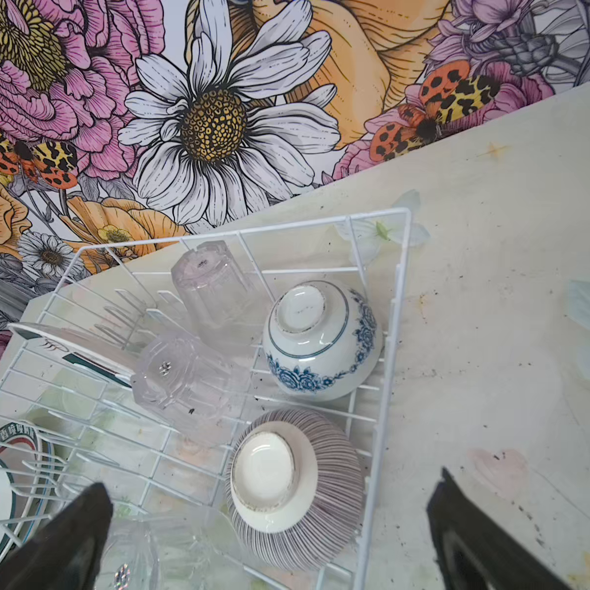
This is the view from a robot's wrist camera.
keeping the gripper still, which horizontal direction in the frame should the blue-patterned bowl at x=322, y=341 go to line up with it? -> left
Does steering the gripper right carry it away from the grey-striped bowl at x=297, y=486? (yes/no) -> no
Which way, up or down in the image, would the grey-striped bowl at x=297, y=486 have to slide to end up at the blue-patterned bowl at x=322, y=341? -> up
